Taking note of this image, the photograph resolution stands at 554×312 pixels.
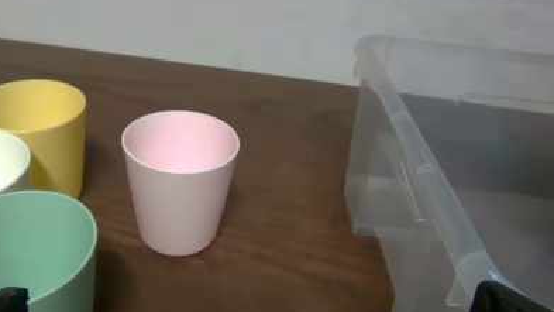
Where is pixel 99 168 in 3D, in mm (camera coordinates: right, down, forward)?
(-160, 11, 399)

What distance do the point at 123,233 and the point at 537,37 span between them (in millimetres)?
528

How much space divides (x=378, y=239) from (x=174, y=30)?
1.260 ft

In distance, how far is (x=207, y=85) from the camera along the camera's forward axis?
57.0cm

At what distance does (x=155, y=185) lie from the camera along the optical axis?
27.9 cm

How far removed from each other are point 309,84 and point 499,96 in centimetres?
26.8

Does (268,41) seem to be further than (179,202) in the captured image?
Yes

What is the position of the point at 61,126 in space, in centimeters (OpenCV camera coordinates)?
(-14.6, -2.0, 29.9)

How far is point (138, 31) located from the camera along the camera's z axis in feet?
1.953

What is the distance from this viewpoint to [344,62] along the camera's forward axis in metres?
0.603

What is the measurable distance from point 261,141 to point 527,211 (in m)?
0.254

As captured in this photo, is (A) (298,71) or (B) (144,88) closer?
(B) (144,88)

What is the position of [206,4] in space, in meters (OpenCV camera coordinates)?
(-0.090, -0.192, 0.572)

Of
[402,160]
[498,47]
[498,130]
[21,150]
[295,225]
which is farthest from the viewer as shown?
[498,47]

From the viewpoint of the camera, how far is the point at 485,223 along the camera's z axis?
0.406 m

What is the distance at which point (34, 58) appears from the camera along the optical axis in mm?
571

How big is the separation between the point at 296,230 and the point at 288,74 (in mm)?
298

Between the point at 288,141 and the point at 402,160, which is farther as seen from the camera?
the point at 288,141

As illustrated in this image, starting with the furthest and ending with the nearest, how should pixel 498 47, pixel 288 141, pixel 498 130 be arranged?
1. pixel 498 47
2. pixel 288 141
3. pixel 498 130

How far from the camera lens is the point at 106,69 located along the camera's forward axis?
1.860 ft

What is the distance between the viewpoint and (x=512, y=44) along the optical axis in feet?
1.896

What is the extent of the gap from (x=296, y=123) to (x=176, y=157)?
0.206 meters

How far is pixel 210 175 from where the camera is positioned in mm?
281
